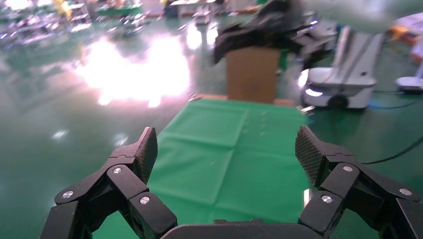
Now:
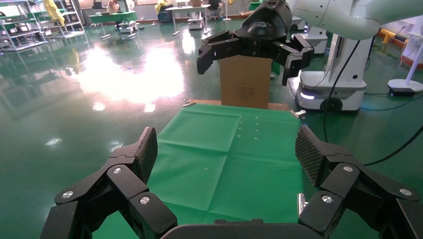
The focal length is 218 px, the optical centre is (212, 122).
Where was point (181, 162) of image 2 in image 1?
[187, 156]
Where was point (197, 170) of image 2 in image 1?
[203, 164]
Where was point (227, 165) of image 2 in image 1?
[233, 160]
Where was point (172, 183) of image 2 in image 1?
[178, 177]
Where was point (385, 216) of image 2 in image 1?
on the gripper
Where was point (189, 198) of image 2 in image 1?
[195, 192]
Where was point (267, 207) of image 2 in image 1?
[272, 202]
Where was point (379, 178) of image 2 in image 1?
on the gripper
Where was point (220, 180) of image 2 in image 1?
[226, 175]
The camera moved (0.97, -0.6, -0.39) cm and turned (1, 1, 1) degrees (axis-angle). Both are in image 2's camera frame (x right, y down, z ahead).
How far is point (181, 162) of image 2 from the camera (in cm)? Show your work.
Same point in image 1: (187, 156)
Lens distortion: small
Corrected for the turn = (187, 156) rotated by (-1, -1, -1) degrees = (184, 160)
Disparity in x = 184 − 181 = 3 px, too small to triangulate
Depth by eye ≈ 78.0 cm
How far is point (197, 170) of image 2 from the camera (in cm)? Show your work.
Same point in image 1: (203, 164)
Lens distortion: small
Corrected for the turn = (203, 164) rotated by (-1, -1, -1) degrees = (200, 168)
Disparity in x = 200 − 197 = 3 px, too small to triangulate
Depth by eye ≈ 75.6 cm
